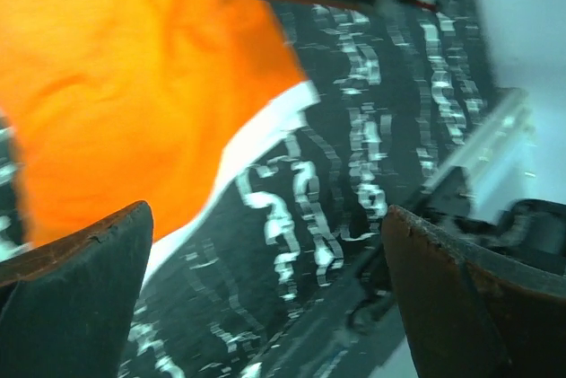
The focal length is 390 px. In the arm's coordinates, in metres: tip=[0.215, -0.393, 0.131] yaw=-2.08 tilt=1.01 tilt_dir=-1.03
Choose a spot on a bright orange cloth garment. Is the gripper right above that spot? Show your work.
Bright orange cloth garment: pixel (130, 58)
Where the gripper would land: (166, 190)
Error right in the image ≈ -0.021 m
Error up in the image ≈ 0.072 m
Image right, in the arm's axes = (cos(yaw), sin(yaw)) = (cos(-2.08), sin(-2.08)) = (-0.487, -0.873)
Image up, in the arm's axes = (-sin(yaw), cos(yaw)) = (0.873, -0.487)
Move = error right · image right + error up · image up = -0.021 · (-0.487, -0.873) + 0.072 · (0.873, -0.487) = (0.073, -0.017) m
Goal = tip + move = (0.215, -0.393) + (0.073, -0.017) = (0.288, -0.410) m
Distance to move = √(0.073² + (-0.017)²) = 0.075 m
Lined up (within 0.02 m)? 0.075 ≥ 0.02, so no
